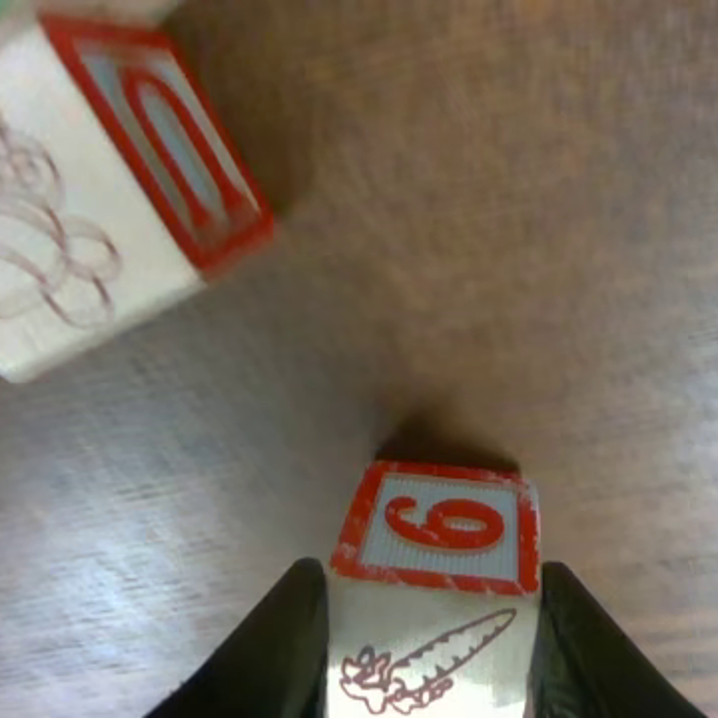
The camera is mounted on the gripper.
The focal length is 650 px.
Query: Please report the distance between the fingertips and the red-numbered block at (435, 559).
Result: about 8 mm
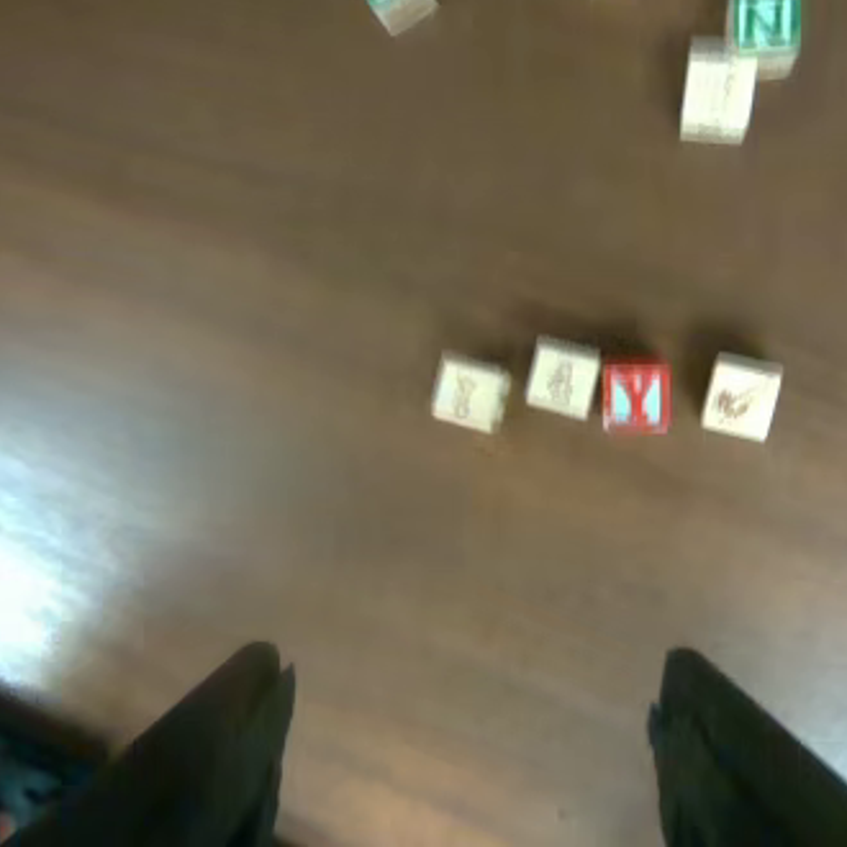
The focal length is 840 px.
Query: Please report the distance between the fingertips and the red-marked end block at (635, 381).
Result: about 304 mm
